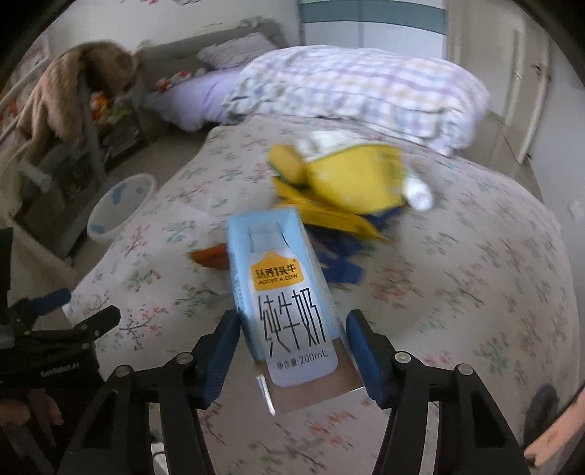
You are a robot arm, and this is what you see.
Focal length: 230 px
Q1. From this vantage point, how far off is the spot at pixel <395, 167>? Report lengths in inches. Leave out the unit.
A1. 8.6

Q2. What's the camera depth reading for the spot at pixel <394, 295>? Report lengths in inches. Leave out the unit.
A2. 7.7

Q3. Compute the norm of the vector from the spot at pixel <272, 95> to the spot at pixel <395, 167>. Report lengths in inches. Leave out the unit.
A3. 16.5

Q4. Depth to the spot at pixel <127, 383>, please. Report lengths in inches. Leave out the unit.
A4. 2.1

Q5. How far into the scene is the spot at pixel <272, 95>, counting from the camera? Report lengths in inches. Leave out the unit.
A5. 18.0

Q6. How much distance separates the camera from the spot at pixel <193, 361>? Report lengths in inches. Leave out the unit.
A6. 2.8

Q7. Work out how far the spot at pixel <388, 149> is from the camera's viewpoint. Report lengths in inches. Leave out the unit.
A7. 8.2

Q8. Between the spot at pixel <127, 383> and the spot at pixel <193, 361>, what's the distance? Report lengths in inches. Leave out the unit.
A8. 1.1

